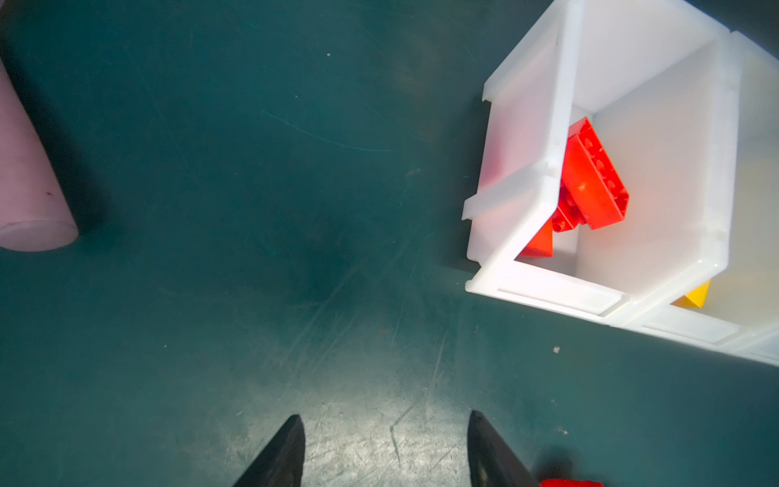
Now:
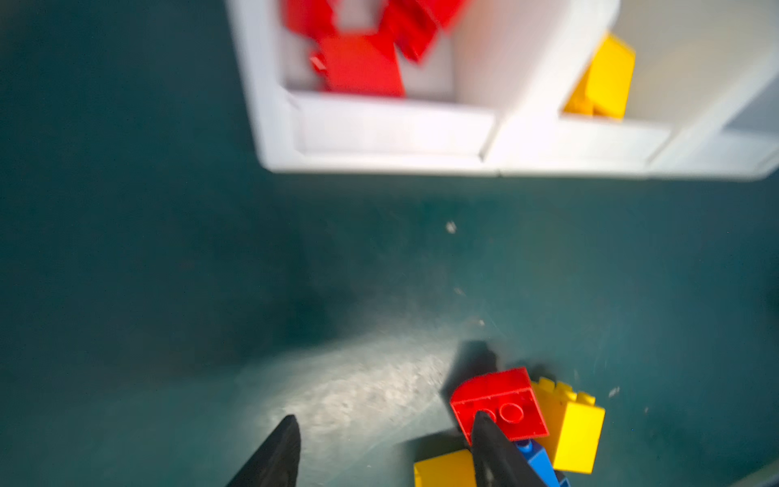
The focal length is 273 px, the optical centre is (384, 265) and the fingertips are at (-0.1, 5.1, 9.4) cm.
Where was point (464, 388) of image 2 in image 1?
[546, 485]
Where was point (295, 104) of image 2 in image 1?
[511, 267]
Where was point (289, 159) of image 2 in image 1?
[486, 290]
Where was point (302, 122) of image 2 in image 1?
[508, 275]
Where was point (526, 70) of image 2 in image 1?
[652, 278]
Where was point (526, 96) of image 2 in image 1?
[649, 293]
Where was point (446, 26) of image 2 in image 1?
[594, 229]
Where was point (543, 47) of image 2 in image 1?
[670, 273]
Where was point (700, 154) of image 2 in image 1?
[760, 349]
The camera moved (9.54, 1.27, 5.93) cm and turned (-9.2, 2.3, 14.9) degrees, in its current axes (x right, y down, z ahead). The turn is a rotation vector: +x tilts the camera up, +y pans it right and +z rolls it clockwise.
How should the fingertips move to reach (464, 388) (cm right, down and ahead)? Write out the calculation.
In image 1: (546, 485)
Lens distortion: small
Without the rotation = (546, 485) rotated by (9.2, -2.3, -14.9) degrees = (557, 377)
Disparity in x = 557 - 464 = 93 px
Pixels from centre = 557 - 384 = 173 px
Depth = (focal length × move right - pixels from centre × move ahead) / disparity = (273 × 9.54 - 173 × 5.93) / 93 = (2604.42 - 1025.89) / 93 = 1578.53 / 93 = 17.0 cm
Right of the camera ≈ 5.0 cm
Down from the camera ≈ 7.1 cm
Offset = (right, down, depth) - fingertips = (5.0, 7.1, 17.0) - (-0.1, 5.1, 9.4) = (5.1, 2.0, 7.6) cm
Would closing now pinch that exact spot? no
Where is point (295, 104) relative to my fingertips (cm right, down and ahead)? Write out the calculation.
In image 1: (511, 267)
Lens distortion: small
Without the rotation = (511, 267) rotated by (9.2, -2.3, -14.9) degrees = (491, 192)
Disparity in x = 491 - 295 = 196 px
Pixels from centre = 491 - 384 = 107 px
Depth = (focal length × move right - pixels from centre × move ahead) / disparity = (273 × 9.54 - 107 × 5.93) / 196 = (2604.42 - 634.51) / 196 = 1969.91 / 196 = 10.1 cm
Right of the camera ≈ -3.3 cm
Down from the camera ≈ -5.6 cm
Offset = (right, down, depth) - fingertips = (-3.3, -5.6, 10.1) - (-0.1, 5.1, 9.4) = (-3.2, -10.7, 0.7) cm
Would closing now pinch that exact spot? no
